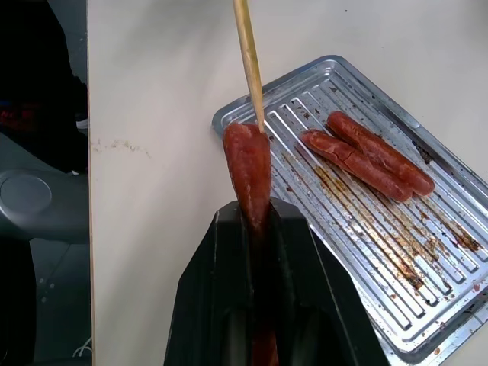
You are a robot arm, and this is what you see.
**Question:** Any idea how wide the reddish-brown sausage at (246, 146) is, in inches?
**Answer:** 0.5 in

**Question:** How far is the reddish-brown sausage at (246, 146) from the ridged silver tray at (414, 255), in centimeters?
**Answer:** 17.8 cm

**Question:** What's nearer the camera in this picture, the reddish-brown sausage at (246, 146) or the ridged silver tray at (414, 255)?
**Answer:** the reddish-brown sausage

